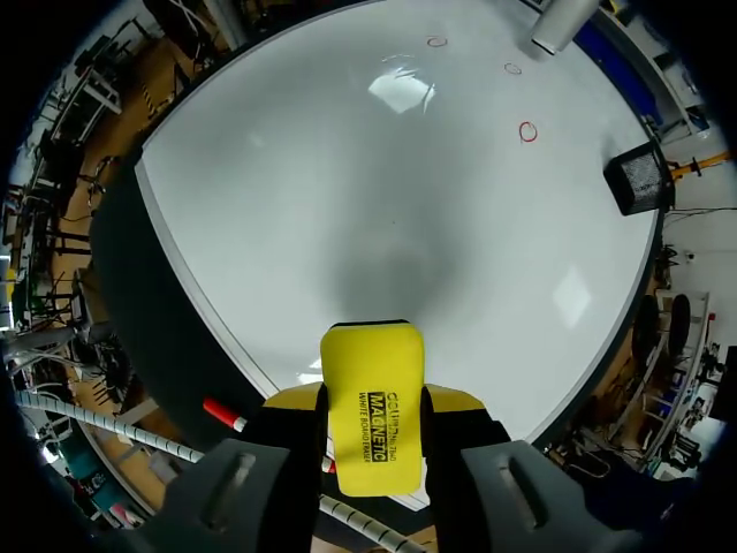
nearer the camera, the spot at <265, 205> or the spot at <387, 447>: The spot at <387, 447>.
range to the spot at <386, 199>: 18.0 cm.
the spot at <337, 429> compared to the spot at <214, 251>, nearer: The spot at <337, 429>.
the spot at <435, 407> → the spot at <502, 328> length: 13.5 cm.
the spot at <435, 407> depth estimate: 8.2 cm.
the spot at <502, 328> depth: 18.6 cm.
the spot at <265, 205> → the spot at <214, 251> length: 6.1 cm.
